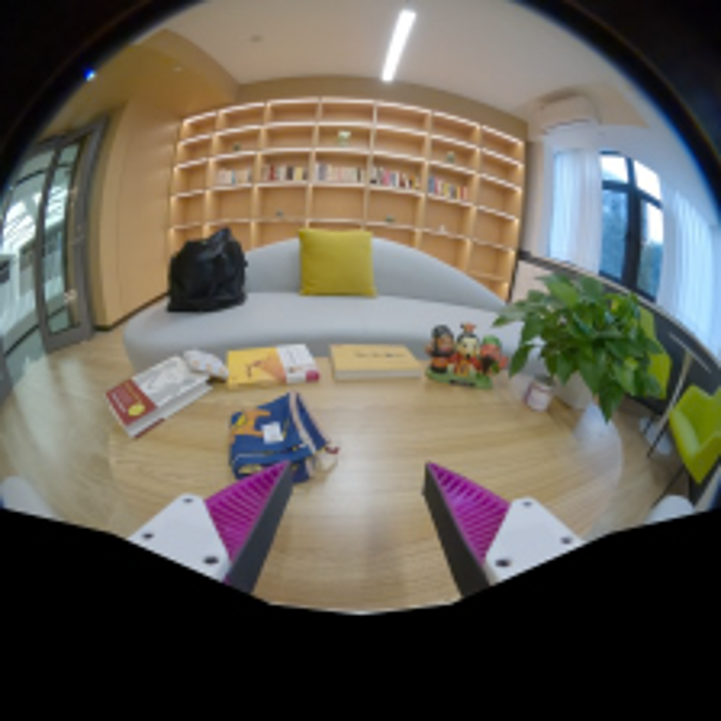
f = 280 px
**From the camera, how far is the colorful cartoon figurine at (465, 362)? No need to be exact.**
65 centimeters

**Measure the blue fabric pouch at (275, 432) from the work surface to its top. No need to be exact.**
7 centimeters

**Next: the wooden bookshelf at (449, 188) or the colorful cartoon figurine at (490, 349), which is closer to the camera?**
the colorful cartoon figurine

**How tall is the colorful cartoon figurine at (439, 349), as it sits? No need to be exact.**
11 centimeters

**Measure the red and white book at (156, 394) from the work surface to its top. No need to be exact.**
4 centimeters

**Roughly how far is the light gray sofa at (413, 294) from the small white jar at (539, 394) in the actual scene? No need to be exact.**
113 centimeters

